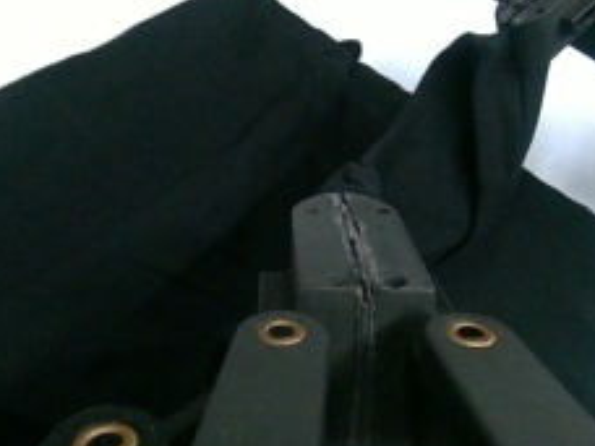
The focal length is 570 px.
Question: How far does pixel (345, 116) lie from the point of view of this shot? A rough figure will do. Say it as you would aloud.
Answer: thirty-four centimetres

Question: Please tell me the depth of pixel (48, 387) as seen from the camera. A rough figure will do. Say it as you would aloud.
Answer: nineteen centimetres

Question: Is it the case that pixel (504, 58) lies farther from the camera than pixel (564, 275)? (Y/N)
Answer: N

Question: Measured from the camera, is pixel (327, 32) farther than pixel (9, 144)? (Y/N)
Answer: Y

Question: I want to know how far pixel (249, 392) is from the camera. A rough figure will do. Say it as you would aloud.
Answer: six centimetres

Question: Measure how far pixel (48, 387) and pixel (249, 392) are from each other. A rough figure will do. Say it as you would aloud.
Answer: fifteen centimetres

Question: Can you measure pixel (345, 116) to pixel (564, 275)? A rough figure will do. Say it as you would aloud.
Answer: fifteen centimetres

